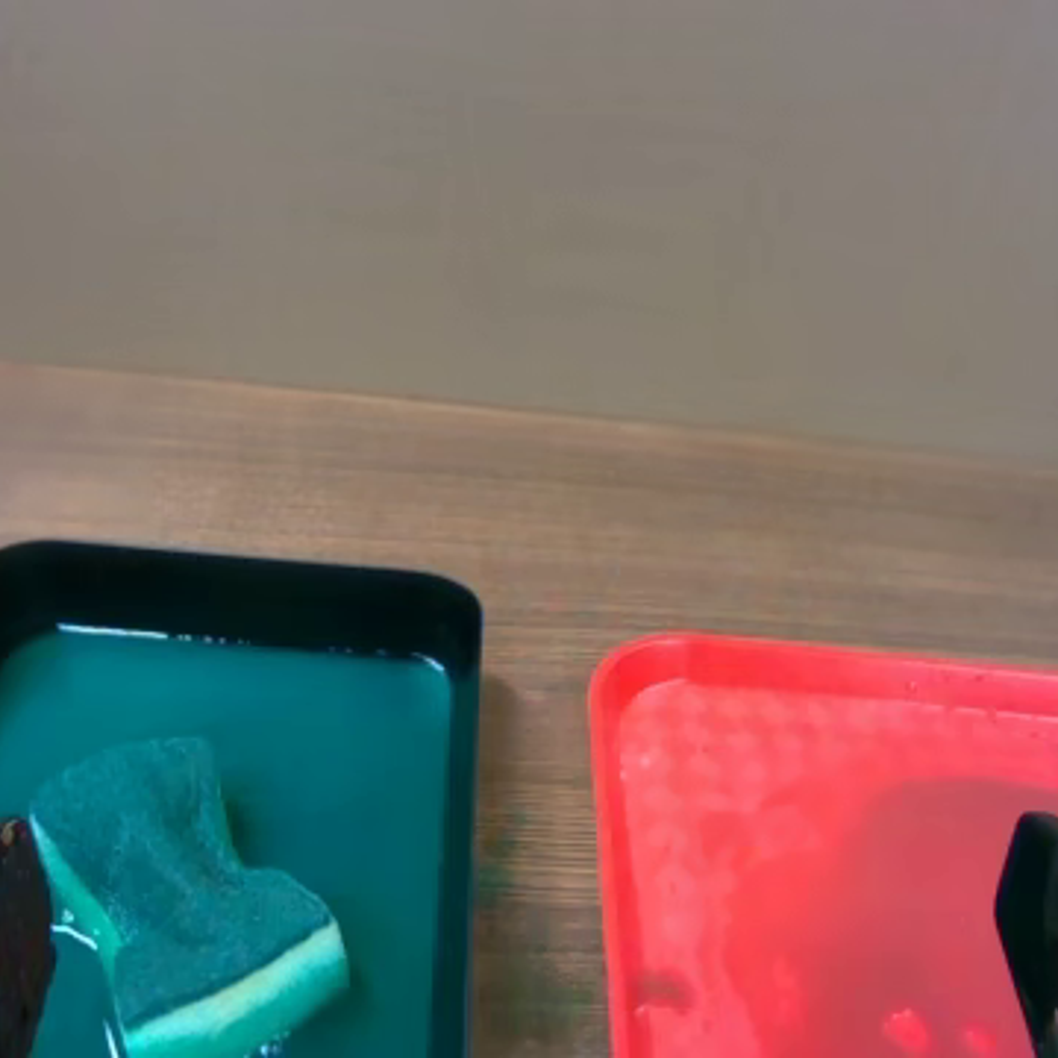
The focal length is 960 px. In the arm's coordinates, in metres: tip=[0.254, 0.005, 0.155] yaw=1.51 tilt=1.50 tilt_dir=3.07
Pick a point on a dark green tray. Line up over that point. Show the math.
Dark green tray: pixel (86, 648)
Spot straight below the gripper: below the picture
Gap right in the picture ≈ -0.152 m
Gap up in the picture ≈ 0.227 m
Picture right, in the arm's axes = (cos(yaw), sin(yaw)) = (cos(1.51), sin(1.51)) = (0.061, 0.998)
Picture up, in the arm's axes = (-sin(yaw), cos(yaw)) = (-0.998, 0.061)
Move = gap right × picture right + gap up × picture up = -0.152 × (0.061, 0.998) + 0.227 × (-0.998, 0.061) = (-0.236, -0.138) m
Goal = tip + move = (0.254, 0.005) + (-0.236, -0.138) = (0.018, -0.133) m
Length of the move = √((-0.236)² + (-0.138)²) = 0.273 m
Already lined up (within 0.02 m)? 0.273 ≥ 0.02, so no
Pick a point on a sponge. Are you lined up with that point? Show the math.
Sponge: pixel (216, 938)
Spot straight below the gripper: below the picture
Gap right in the picture ≈ -0.063 m
Gap up in the picture ≈ 0.089 m
Picture right, in the arm's axes = (cos(yaw), sin(yaw)) = (cos(1.51), sin(1.51)) = (0.061, 0.998)
Picture up, in the arm's axes = (-sin(yaw), cos(yaw)) = (-0.998, 0.061)
Move = gap right × picture right + gap up × picture up = -0.063 × (0.061, 0.998) + 0.089 × (-0.998, 0.061) = (-0.093, -0.057) m
Goal = tip + move = (0.254, 0.005) + (-0.093, -0.057) = (0.161, -0.052) m
Length of the move = √((-0.093)² + (-0.057)²) = 0.109 m
Lined up (within 0.02 m)? 0.109 ≥ 0.02, so no
